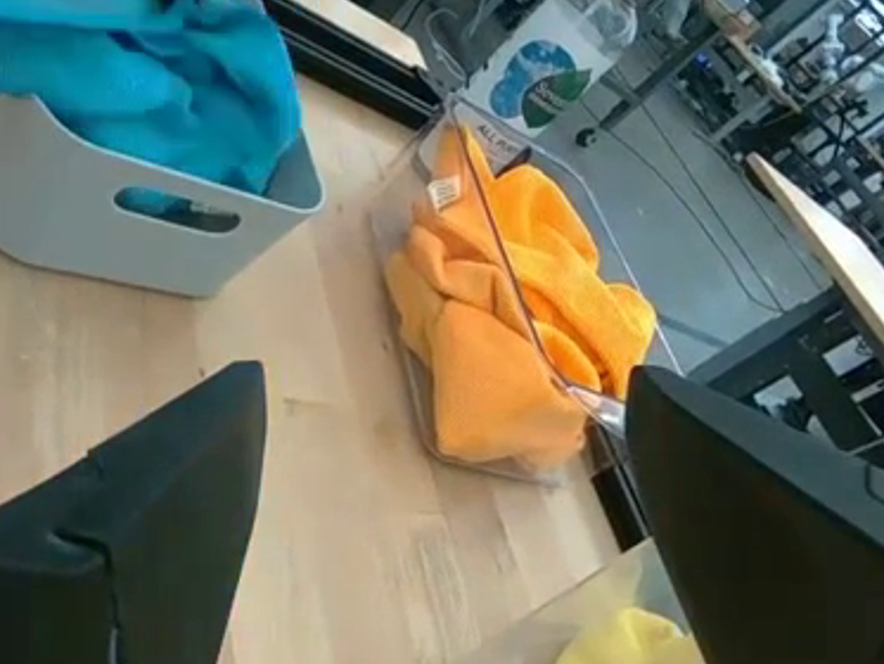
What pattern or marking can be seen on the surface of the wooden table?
It has a pale wood grain with visible joins between the boards.
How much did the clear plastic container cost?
I can't tell its price from the photo.
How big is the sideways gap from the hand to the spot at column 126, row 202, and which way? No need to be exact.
left: 114 millimeters
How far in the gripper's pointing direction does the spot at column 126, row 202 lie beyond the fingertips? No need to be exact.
206 millimeters
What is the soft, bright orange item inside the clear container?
An orange cloth or towel
